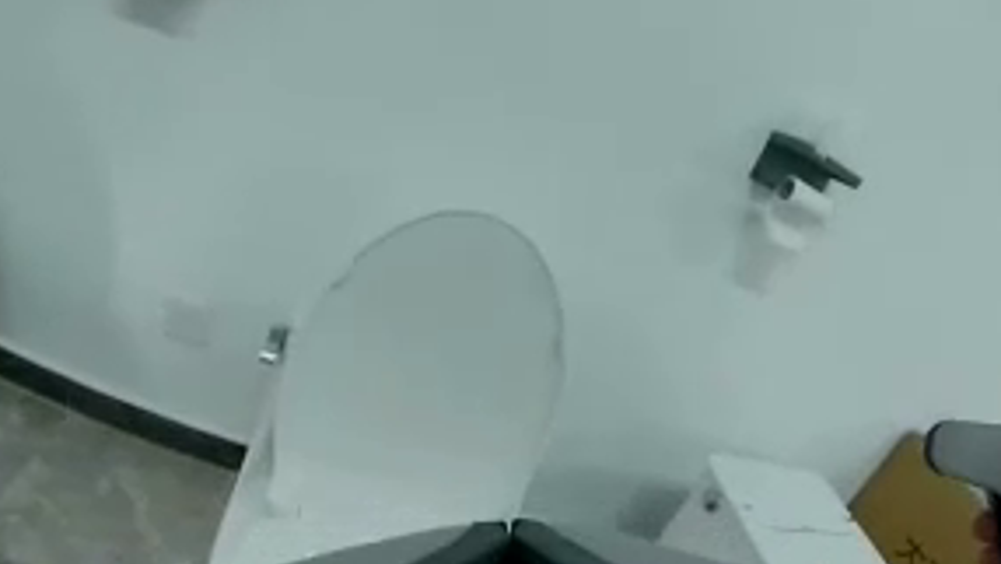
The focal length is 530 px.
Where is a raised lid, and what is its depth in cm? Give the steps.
Location: (404, 373)
Opposite edges: (290, 358), (562, 373)
Span in pixels = sqrt((562 - 290)^2 + (373 - 358)^2) = 272 px
Real span: about 34.2 cm
Distance from the camera = focal length * real span / span in pixels = 530 * 34.2 / 272 = 66.6 cm
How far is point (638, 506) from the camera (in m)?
1.189
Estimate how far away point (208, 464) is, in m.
1.053
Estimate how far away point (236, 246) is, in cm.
89.0
